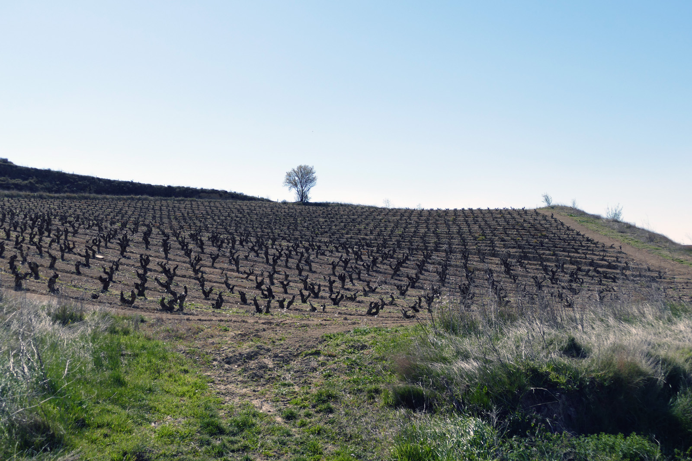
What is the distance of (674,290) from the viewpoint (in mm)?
19016

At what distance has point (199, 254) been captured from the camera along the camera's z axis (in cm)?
2370

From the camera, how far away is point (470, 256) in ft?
94.3

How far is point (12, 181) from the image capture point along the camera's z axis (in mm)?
54000

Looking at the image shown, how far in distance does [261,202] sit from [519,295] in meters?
55.2

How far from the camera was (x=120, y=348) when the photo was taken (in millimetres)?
7207

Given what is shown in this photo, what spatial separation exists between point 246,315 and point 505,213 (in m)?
43.9

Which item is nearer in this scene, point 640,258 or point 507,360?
point 507,360

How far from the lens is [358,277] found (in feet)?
68.5

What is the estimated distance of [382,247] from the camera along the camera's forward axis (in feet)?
101

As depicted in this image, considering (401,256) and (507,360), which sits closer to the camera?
(507,360)

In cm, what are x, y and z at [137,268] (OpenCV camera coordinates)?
(-948, 173, 1845)

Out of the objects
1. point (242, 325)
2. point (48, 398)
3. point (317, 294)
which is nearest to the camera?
point (48, 398)

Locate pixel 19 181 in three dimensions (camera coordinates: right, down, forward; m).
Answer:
(-43.85, -6.57, 54.47)

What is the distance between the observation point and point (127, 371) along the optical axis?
654 centimetres

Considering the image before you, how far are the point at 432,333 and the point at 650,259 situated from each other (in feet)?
93.9

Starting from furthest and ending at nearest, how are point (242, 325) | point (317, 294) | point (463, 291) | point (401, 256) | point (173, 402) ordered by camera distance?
point (401, 256), point (317, 294), point (463, 291), point (242, 325), point (173, 402)

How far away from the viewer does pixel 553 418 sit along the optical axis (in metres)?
5.42

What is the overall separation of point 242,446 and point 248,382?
6.22 ft

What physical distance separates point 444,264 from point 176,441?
19.8m

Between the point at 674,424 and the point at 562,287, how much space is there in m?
14.2

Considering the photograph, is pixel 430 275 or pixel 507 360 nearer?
pixel 507 360

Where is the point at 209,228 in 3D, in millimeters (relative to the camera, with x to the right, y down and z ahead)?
(-11999, -190, 35531)
